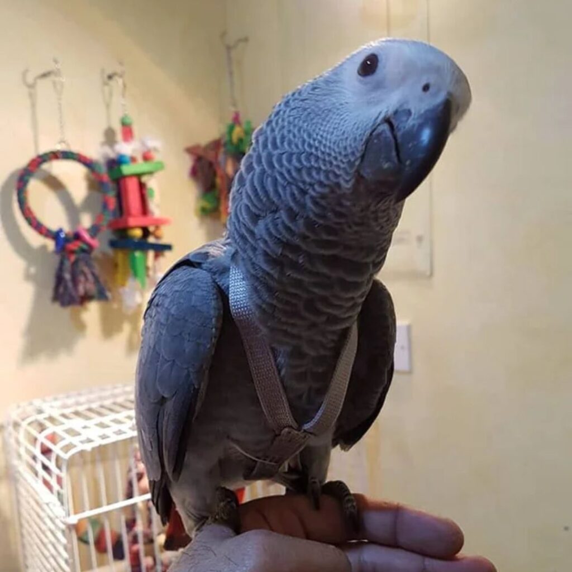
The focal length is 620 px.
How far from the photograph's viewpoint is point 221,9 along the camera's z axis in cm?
186

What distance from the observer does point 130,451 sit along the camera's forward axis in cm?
136

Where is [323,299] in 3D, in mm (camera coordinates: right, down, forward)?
(45, 16, 745)

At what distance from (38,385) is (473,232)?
109 centimetres

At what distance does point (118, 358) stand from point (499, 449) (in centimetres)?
98

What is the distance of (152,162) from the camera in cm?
158

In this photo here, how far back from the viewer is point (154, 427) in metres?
0.84

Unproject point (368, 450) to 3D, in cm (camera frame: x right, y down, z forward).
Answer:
(21, 42, 158)

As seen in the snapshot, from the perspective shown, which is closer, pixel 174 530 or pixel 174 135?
pixel 174 530

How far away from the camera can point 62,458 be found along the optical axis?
3.74 feet

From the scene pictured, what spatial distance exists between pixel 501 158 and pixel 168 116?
94 cm

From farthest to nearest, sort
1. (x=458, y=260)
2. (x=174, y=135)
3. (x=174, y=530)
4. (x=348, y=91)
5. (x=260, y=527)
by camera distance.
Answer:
(x=174, y=135)
(x=458, y=260)
(x=174, y=530)
(x=260, y=527)
(x=348, y=91)

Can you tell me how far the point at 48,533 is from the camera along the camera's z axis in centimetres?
123

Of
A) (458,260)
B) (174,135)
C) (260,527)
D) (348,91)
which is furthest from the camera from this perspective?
(174,135)

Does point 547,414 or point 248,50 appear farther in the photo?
point 248,50

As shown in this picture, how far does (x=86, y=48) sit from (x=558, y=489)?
1.51m

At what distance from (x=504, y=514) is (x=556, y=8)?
40.9 inches

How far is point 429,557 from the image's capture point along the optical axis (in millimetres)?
900

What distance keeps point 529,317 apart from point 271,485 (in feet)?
2.39

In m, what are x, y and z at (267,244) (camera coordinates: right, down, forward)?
(-0.02, -0.05, 0.73)

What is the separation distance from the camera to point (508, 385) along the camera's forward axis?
4.30 ft

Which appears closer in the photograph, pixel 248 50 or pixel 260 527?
pixel 260 527

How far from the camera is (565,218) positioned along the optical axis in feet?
3.92
